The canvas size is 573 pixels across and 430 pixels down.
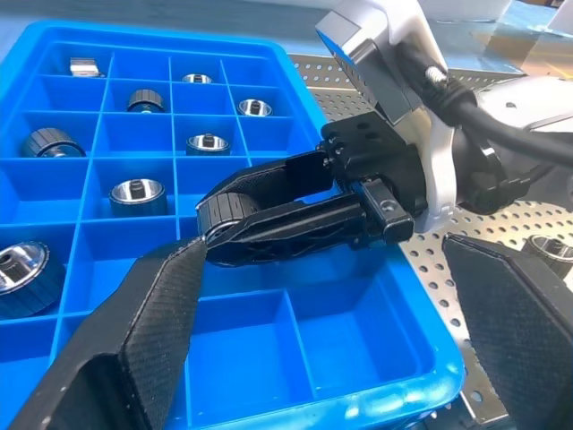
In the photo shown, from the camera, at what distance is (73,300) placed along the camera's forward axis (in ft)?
0.531

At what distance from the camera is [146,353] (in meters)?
0.065

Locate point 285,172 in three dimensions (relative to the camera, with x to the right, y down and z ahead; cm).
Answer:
(-0.2, -2.3, 18.4)

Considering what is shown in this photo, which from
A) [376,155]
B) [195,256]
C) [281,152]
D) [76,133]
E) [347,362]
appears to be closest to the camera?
[195,256]

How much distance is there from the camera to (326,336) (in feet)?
0.643

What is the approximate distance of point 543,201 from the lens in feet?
0.561

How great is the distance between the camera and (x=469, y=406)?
185mm

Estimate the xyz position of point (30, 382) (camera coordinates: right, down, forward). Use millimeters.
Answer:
(-112, 73, 151)

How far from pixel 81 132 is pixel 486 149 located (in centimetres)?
26.3

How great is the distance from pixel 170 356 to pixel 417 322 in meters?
0.124

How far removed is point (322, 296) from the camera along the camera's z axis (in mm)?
194

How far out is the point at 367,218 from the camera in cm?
15.2

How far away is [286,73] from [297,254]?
0.725ft

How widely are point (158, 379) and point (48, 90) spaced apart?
292mm

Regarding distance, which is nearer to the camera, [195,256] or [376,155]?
[195,256]

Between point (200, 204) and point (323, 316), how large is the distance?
0.314ft

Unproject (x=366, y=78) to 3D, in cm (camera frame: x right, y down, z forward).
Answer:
(2.8, -5.0, 12.5)

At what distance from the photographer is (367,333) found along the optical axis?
7.63 inches

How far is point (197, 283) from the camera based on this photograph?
0.305 ft

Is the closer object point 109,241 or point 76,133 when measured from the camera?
point 109,241

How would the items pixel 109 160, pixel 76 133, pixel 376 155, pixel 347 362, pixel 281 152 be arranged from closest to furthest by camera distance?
pixel 376 155, pixel 347 362, pixel 109 160, pixel 76 133, pixel 281 152

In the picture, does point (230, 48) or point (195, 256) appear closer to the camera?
point (195, 256)

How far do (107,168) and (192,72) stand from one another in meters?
0.165
